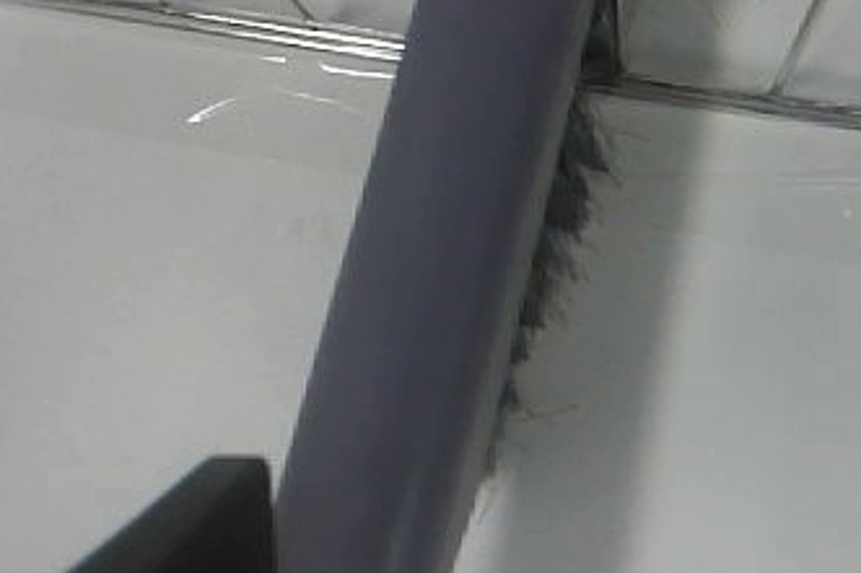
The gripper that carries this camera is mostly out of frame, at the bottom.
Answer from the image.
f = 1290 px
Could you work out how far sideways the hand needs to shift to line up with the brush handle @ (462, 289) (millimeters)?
19 mm left
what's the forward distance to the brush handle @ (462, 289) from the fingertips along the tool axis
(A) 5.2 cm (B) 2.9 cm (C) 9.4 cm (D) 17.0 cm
(C) 9.4 cm
